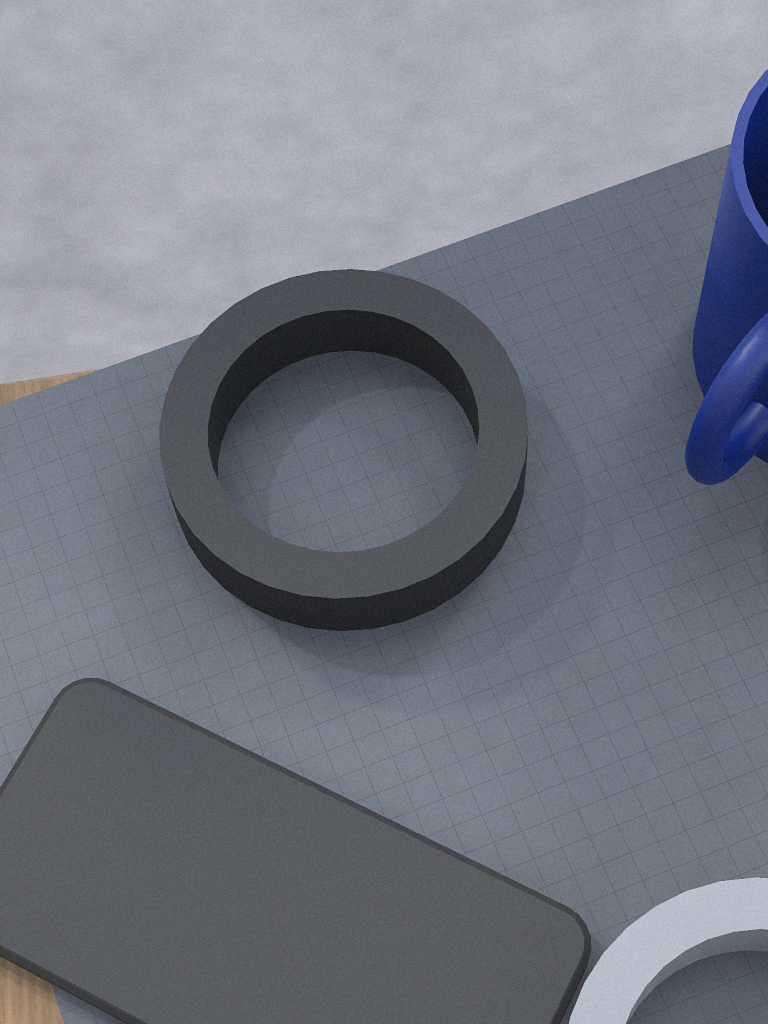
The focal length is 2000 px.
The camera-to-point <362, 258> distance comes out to 1.139 m.
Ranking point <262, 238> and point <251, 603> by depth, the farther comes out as point <262, 238>.
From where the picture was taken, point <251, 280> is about 1.143 m away.
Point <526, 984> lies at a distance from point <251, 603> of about 0.130 m.
